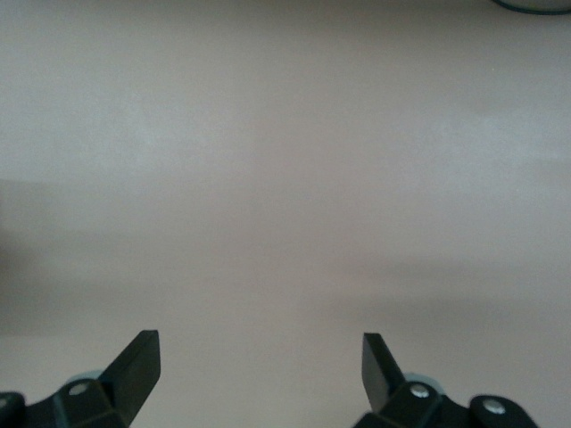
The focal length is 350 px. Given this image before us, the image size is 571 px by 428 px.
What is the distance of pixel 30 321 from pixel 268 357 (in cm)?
39.7

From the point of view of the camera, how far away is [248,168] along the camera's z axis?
542 mm

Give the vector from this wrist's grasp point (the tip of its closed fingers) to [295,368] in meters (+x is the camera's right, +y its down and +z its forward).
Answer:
(0.024, 0.195, 0.407)

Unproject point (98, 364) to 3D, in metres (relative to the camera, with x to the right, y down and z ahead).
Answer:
(-0.316, 0.249, 0.571)

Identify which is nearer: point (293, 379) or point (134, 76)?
point (134, 76)

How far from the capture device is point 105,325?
22.23 inches

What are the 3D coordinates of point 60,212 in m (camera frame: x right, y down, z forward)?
(-0.365, -0.004, 0.548)

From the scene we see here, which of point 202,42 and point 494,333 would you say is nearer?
point 202,42

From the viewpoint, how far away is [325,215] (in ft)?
1.798

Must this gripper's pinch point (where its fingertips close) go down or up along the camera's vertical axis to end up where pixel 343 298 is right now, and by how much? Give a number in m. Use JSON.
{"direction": "down", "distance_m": 0.075}

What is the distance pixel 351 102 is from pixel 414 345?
406mm

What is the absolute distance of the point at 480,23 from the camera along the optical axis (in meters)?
0.521

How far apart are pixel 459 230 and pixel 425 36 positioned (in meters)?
0.306

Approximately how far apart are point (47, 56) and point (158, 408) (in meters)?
0.594

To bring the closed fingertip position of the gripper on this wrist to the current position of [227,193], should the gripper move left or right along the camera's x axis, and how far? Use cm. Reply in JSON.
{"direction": "left", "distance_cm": 8.3}

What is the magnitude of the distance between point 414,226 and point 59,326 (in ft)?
1.978

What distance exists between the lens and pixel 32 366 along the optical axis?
22.47 inches

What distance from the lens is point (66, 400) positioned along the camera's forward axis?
100mm

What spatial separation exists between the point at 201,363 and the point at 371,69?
546 millimetres

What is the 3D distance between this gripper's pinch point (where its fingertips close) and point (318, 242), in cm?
39.3

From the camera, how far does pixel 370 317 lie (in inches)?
22.15

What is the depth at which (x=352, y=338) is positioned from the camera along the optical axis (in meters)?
0.566

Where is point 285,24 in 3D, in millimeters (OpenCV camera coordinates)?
(-4, -291, 522)

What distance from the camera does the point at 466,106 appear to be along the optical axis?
1.747 feet
